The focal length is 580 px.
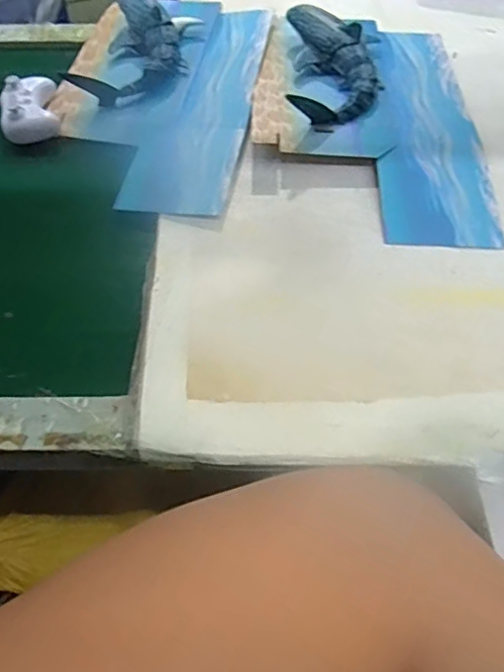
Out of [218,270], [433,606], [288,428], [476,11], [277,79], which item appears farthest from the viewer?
[476,11]

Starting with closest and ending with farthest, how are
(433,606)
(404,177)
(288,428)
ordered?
(433,606), (288,428), (404,177)

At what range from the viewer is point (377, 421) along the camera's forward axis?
0.51 meters

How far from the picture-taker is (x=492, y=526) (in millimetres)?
477

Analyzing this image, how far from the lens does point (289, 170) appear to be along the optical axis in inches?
27.00

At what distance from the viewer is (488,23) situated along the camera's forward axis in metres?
0.88

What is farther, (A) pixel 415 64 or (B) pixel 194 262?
(A) pixel 415 64

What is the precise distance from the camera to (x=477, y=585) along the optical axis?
27.4cm

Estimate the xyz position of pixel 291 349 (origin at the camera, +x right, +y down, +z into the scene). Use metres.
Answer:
(0.039, 0.013, 0.585)

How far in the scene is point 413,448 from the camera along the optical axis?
498mm

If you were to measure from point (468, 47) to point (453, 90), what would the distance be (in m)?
0.15

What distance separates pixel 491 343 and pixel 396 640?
0.41 meters

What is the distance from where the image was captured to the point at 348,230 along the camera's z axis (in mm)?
645

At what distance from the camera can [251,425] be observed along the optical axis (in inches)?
19.69

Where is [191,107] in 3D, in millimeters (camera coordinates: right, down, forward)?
(-81, -308, 748)

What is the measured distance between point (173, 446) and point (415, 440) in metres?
0.20

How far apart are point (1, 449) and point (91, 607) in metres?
0.36

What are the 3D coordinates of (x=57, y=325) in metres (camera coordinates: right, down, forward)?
(-0.199, -0.012, 0.580)

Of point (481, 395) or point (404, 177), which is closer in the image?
point (481, 395)

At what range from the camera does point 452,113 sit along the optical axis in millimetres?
738

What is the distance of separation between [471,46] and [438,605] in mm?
842

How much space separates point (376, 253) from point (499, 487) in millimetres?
262

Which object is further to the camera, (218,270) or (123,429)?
(218,270)
